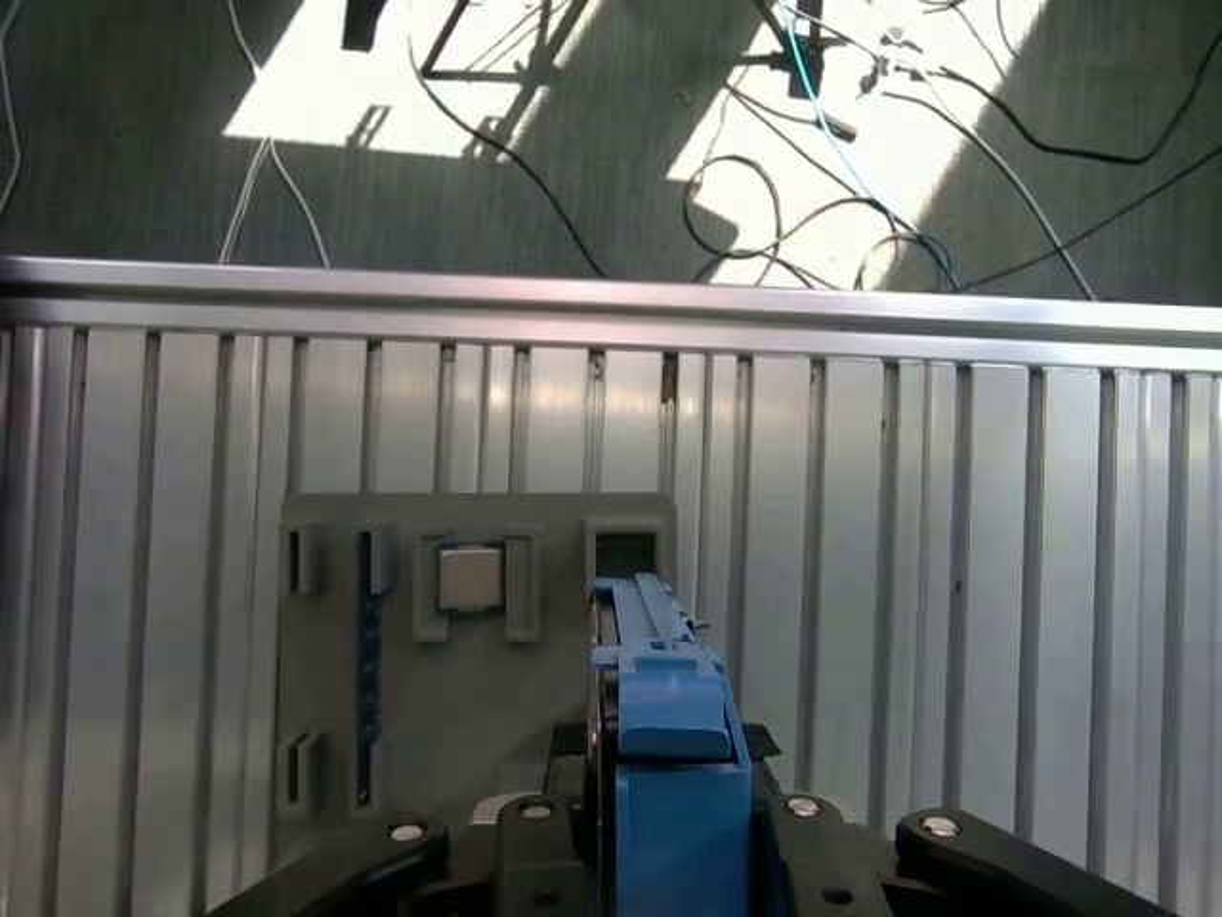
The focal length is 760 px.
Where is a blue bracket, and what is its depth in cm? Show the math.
Location: (684, 763)
Edge pixels: (618, 753), (744, 740)
Size in the image = √((744 - 618)² + (753 - 740)²) = 127 px
True size ≈ 2.1 cm
Depth = focal length · true size / size in the image = 760 · 2.1 / 127 = 12.6 cm
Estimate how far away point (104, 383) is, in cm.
40.5
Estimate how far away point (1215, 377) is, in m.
0.411
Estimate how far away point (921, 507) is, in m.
0.410
